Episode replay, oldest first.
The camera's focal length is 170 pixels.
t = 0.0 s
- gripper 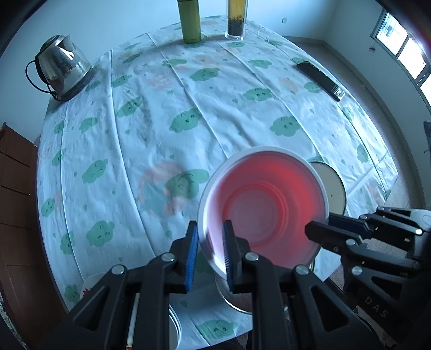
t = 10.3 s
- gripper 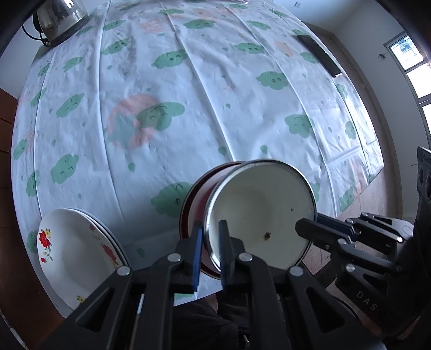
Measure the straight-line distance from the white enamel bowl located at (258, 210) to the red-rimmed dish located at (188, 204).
7.2 cm
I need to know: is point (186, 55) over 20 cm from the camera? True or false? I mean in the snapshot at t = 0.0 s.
true
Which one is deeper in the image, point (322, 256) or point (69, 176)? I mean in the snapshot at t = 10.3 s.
point (322, 256)
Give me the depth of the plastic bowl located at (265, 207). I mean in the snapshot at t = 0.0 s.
16.7 cm
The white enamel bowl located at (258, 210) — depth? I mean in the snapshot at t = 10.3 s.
16.5 cm
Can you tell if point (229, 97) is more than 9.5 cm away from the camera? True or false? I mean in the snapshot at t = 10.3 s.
true
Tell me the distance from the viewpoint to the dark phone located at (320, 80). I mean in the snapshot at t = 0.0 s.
32.0 cm
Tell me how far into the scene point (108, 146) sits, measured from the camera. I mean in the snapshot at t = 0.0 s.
27.9 cm
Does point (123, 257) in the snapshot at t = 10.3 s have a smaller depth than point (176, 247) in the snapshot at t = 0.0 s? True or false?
false
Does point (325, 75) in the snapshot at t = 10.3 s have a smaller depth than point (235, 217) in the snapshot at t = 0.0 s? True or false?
false
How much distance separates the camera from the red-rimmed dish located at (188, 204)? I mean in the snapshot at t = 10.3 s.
15.1 cm
